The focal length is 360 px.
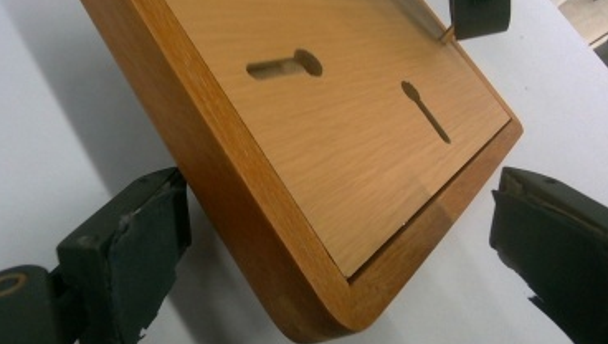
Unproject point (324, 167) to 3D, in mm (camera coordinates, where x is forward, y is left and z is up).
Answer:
(81, -5, 1)

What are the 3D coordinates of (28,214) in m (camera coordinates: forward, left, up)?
(0.094, 0.072, -0.011)

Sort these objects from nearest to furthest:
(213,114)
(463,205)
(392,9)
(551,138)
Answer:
(213,114), (463,205), (392,9), (551,138)

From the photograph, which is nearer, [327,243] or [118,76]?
[327,243]

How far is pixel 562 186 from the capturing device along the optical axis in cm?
7.9

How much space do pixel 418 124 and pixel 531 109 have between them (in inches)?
6.91

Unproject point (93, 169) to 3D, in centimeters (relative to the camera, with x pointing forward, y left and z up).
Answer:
(10.6, 6.2, 0.1)

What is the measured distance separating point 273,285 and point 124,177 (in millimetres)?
65

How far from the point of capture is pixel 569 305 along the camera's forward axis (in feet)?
0.228

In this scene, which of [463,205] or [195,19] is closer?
[195,19]

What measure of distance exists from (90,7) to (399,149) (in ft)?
0.271

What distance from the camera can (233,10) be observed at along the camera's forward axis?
8.6 cm

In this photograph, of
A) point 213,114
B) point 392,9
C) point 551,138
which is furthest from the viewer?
point 551,138

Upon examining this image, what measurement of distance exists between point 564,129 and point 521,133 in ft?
0.348

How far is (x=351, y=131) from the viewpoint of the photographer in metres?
0.092

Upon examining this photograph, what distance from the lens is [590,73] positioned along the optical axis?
1.070 feet

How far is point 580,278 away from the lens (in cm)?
6.6

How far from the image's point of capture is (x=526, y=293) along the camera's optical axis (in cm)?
16.5

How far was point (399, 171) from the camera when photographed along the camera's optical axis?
9.7 centimetres

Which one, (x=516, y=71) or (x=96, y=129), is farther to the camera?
(x=516, y=71)

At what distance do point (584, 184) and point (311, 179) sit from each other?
0.787ft

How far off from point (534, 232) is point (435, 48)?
0.380ft

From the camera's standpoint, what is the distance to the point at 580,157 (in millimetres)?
245
